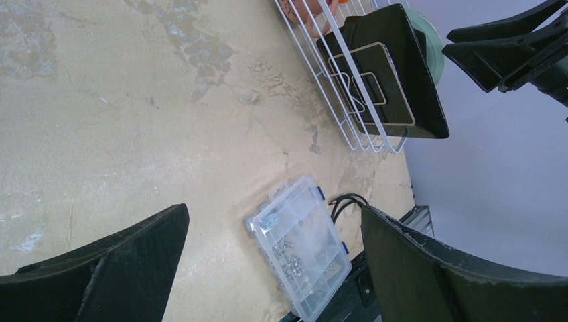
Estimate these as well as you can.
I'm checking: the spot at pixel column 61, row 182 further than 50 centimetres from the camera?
no
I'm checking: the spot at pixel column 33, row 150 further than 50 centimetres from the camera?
no
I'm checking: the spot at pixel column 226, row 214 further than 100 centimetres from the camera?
no
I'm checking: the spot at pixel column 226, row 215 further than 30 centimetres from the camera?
yes
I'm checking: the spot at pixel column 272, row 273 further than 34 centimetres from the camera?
yes
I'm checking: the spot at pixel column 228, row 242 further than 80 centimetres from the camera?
no
